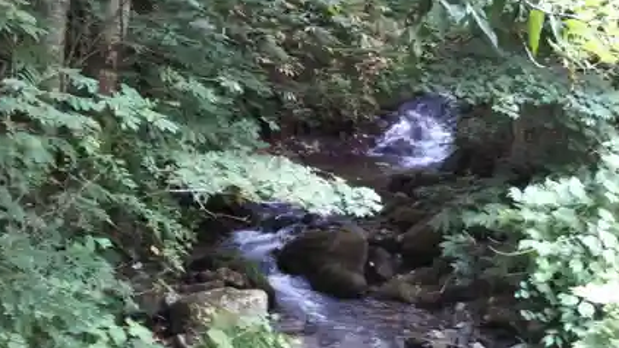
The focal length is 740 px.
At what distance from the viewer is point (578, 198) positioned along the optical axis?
5.66m

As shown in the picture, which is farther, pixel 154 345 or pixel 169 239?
pixel 169 239

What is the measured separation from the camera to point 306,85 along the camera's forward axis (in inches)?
365

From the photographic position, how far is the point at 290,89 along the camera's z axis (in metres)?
8.31

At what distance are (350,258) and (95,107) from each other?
12.8 feet

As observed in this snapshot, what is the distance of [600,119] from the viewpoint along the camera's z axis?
6003mm

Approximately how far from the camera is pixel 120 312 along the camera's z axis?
14.9 ft

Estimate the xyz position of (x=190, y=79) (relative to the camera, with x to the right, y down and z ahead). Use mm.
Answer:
(-748, -596, 4732)

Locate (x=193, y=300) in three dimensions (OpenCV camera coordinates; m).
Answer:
(-0.82, 0.90, 5.32)

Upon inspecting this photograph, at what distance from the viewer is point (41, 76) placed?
3597 millimetres

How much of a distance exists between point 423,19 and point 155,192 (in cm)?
276

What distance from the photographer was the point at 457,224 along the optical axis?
6.82 m

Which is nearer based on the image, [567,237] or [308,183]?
[308,183]

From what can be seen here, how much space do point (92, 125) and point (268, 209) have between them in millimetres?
4715

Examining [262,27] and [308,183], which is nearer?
[308,183]

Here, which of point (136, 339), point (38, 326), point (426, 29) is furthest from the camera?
point (136, 339)

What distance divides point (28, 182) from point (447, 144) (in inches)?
322

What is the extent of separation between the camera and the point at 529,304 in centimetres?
573

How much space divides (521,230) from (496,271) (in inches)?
19.4

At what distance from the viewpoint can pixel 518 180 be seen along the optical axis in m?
6.92

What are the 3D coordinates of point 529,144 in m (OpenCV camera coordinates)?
(2.11, -0.29, 7.06)

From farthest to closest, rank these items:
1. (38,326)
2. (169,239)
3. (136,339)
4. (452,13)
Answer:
(169,239), (136,339), (38,326), (452,13)

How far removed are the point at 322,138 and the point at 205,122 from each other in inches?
255
